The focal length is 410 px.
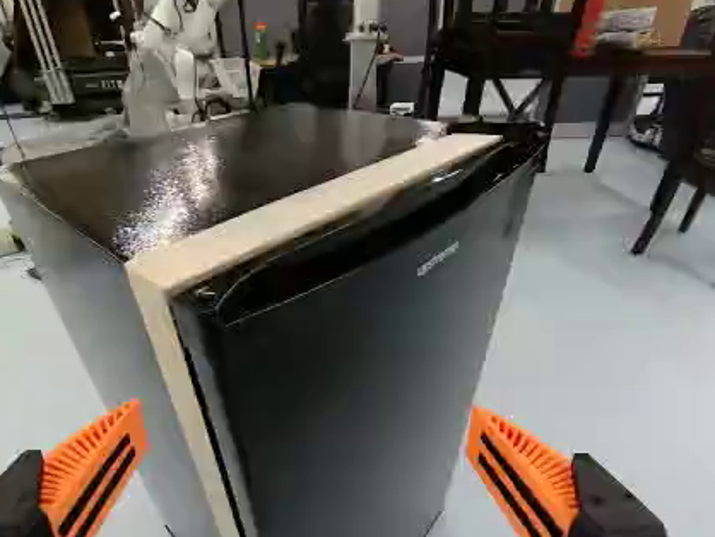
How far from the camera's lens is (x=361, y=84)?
2.020 meters

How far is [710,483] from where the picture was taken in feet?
3.270

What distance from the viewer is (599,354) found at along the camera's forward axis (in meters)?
1.410

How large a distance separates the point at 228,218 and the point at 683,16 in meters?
2.905

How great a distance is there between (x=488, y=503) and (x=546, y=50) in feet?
6.102

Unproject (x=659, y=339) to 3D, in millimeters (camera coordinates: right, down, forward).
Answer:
(1033, 253, 1491)

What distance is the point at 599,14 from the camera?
2174 millimetres

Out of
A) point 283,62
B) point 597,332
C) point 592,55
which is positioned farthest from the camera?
point 283,62

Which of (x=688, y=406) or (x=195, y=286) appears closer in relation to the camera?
(x=195, y=286)

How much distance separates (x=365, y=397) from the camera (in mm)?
373

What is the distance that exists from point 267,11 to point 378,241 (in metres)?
3.574

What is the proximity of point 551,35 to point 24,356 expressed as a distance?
2.447 m

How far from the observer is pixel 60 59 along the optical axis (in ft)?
15.742

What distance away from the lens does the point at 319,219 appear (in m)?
0.300

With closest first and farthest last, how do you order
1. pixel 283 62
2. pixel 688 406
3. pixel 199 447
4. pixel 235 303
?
1. pixel 235 303
2. pixel 199 447
3. pixel 688 406
4. pixel 283 62

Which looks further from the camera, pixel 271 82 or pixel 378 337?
pixel 271 82

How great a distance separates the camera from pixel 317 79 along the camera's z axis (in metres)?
2.676

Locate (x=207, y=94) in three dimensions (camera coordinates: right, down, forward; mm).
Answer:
(-896, -1026, 2501)

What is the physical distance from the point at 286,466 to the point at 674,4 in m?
2.948

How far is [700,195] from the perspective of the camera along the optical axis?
7.151 ft

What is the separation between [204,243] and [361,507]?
38.4 centimetres

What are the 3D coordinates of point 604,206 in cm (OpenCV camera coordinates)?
(140.0, -33.7, 255.6)

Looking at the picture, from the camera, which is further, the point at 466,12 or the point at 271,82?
the point at 271,82
